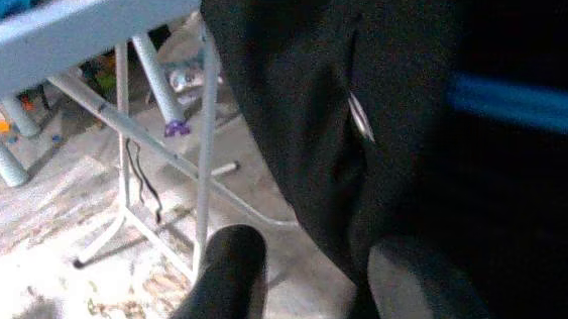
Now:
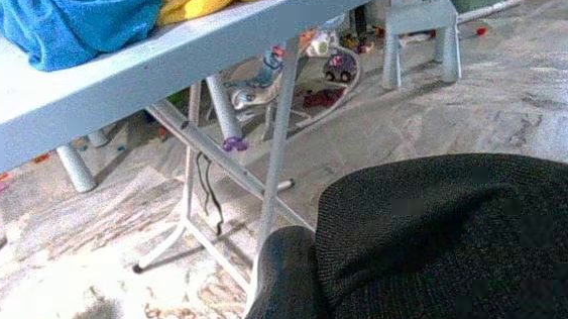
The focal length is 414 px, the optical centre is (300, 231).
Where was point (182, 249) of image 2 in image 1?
[125, 240]
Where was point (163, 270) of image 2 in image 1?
[106, 263]
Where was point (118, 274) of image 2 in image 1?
[57, 271]
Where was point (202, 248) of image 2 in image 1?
[145, 238]
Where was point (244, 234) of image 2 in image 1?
[189, 221]
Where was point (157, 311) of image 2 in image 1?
[101, 306]
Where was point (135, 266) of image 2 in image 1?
[75, 261]
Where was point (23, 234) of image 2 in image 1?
out of view
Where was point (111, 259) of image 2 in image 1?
[49, 256]
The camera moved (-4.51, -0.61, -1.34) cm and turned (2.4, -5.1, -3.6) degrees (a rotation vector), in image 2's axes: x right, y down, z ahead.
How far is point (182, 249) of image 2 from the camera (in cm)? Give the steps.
In image 1: (125, 240)
Lens distortion: small
Without the rotation = (125, 240) rotated by (-2.4, 5.1, 3.6) degrees = (166, 247)
Disparity in x = 166 - 182 = -16 px
Pixels from centre = 166 - 300 = -134 px
Depth = (focal length * move right - pixels from centre * move ahead) / disparity = (414 * (-4.51) - (-134) * (-1.34)) / (-16) = (-1867.14 - 179.56) / (-16) = -2046.7 / (-16) = 127.9 cm
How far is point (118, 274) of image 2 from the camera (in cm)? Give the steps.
In image 1: (57, 271)
Lens distortion: small
Without the rotation = (57, 271) rotated by (-2.4, 5.1, 3.6) degrees = (101, 273)
Disparity in x = 101 - 118 = -17 px
Pixels from centre = 101 - 300 = -199 px
Depth = (focal length * move right - pixels from centre * move ahead) / disparity = (414 * (-4.51) - (-199) * (-1.34)) / (-17) = (-1867.14 - 266.66) / (-17) = -2133.8 / (-17) = 125.5 cm
